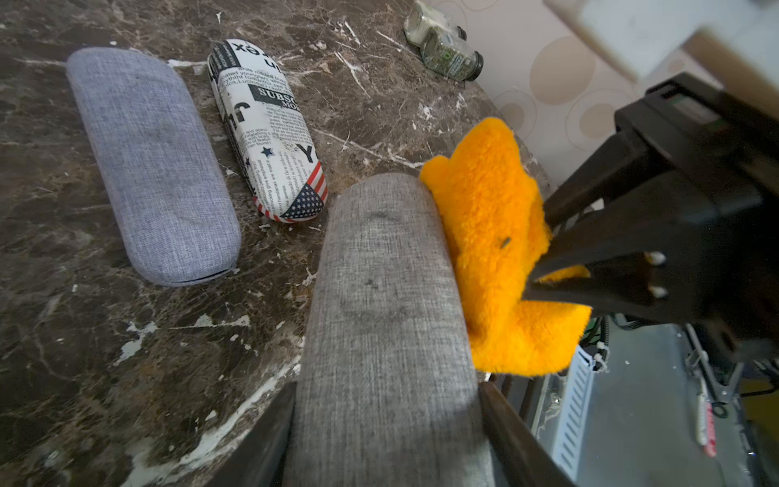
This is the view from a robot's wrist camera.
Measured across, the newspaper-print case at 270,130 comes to 0.063 meters.
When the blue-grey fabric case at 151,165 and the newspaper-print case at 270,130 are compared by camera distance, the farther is the newspaper-print case.
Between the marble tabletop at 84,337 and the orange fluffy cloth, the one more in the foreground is the orange fluffy cloth.
